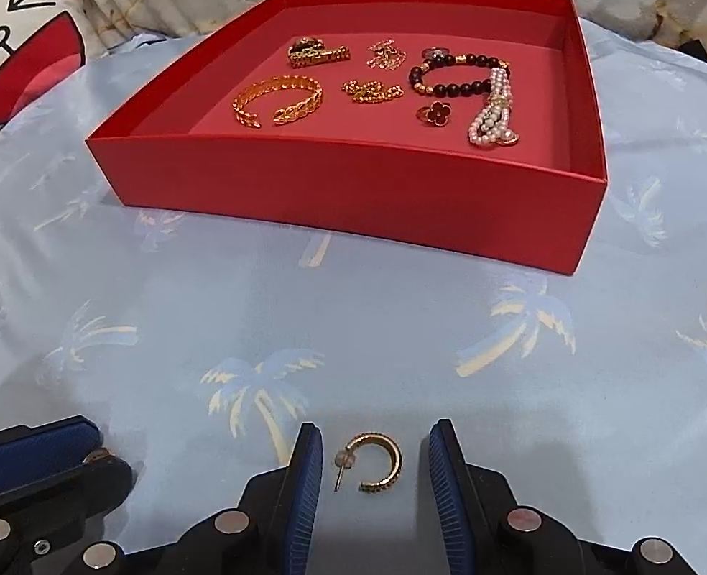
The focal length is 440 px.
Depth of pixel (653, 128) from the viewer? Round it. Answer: Around 23cm.
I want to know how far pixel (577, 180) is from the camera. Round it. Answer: About 13cm.
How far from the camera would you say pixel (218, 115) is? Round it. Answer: Depth: 28cm.
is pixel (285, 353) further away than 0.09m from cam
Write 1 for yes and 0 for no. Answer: 1
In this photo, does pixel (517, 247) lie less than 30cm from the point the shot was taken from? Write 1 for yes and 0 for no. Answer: 1
